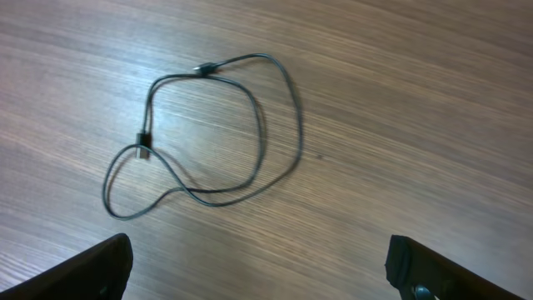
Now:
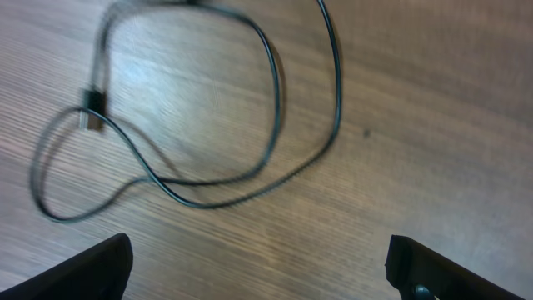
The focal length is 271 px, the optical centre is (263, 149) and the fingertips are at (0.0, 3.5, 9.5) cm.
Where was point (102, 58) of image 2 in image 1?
[149, 112]
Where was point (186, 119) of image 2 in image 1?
[203, 150]
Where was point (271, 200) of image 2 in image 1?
[258, 202]
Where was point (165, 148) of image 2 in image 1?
[189, 169]
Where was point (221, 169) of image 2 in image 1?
[225, 182]
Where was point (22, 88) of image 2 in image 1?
[97, 132]
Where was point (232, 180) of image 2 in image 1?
[232, 189]
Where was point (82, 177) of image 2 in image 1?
[135, 189]
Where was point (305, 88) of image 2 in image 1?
[278, 129]
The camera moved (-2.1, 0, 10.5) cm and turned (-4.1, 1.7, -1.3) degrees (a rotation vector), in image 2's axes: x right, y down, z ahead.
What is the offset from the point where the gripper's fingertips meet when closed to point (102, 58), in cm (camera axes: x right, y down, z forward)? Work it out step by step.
Same point in image 1: (149, 112)
Lens distortion: small
Corrected for the turn = (149, 112) rotated by (4.1, -1.7, 1.3) degrees = (139, 89)
Parallax in x = 139 - 102 = 37 px
Pixels from centre = 139 - 263 = -124 px
Depth = (focal length * move right - pixels from centre * move ahead) / parallax = (271 * (-2.1) - (-124) * 10.5) / 37 = (-569.1 - (-1302)) / 37 = 732.9 / 37 = 19.8 cm
Right of the camera ~ -12.0 cm
Down from the camera ~ -6.7 cm
From the fingertips = (right, down, depth) - fingertips = (-12.0, -6.7, 19.8) - (0.0, 3.5, 9.5) = (-12.0, -10.2, 10.3) cm
Is that point where the fingertips would close? no
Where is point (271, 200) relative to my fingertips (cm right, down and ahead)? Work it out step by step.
Same point in image 1: (258, 202)
Lens distortion: small
Corrected for the turn = (258, 202) rotated by (4.1, -1.7, 1.3) degrees = (249, 182)
Parallax in x = 249 - 271 = -22 px
Pixels from centre = 249 - 263 = -14 px
Depth = (focal length * move right - pixels from centre * move ahead) / parallax = (271 * (-2.1) - (-14) * 10.5) / (-22) = (-569.1 - (-147)) / (-22) = -422.1 / (-22) = 19.2 cm
Right of the camera = (x - centre x) * depth / focal length = (271 - 263) * 19.2 / 271 = 0.6 cm
Down from the camera = (y - centre y) * depth / focal length = (200 - 149) * 19.2 / 271 = 3.6 cm
From the fingertips = (right, down, depth) - fingertips = (0.6, 3.6, 19.2) - (0.0, 3.5, 9.5) = (0.6, 0.1, 9.7) cm
Is that point where the fingertips would close? no
